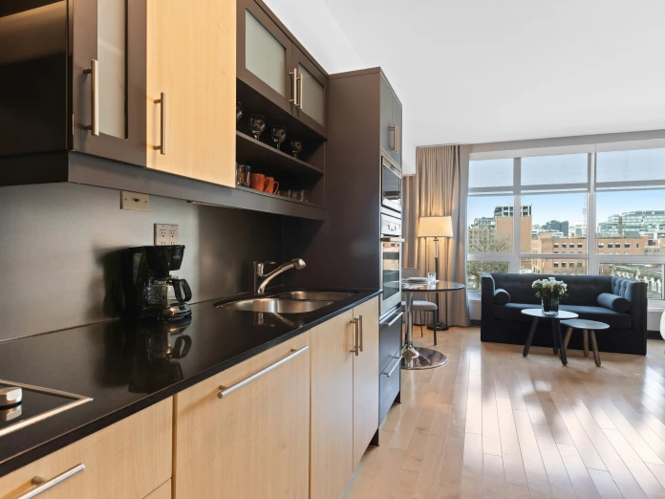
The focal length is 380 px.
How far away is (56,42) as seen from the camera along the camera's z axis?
85cm

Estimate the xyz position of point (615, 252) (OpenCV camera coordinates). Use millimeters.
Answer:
(3827, 45, 4957)

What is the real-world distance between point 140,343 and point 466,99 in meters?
3.90

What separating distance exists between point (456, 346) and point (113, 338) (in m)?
3.92

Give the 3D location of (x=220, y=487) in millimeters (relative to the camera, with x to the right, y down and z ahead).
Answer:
(-246, 523, 847)

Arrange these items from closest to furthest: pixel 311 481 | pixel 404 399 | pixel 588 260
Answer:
1. pixel 311 481
2. pixel 404 399
3. pixel 588 260

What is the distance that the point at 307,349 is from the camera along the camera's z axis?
1.25 metres

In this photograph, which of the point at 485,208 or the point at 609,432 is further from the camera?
the point at 485,208

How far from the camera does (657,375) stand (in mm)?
3237

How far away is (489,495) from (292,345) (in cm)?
127

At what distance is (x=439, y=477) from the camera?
1.83 m

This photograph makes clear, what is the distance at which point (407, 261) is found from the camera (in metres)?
5.79

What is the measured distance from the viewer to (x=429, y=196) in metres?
5.62

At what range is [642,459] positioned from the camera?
1923 mm

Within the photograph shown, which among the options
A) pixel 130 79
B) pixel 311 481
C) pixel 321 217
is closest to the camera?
pixel 130 79

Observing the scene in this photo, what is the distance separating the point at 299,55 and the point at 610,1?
6.72 feet

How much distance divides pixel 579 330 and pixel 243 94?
4.29 metres

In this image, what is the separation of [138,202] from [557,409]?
283 cm

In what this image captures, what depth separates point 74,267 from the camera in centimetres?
118

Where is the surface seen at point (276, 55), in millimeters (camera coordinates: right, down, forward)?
(-245, -858, 1693)

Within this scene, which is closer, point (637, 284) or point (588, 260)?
point (637, 284)

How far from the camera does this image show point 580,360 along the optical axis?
3.71m

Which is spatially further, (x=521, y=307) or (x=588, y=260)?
(x=588, y=260)
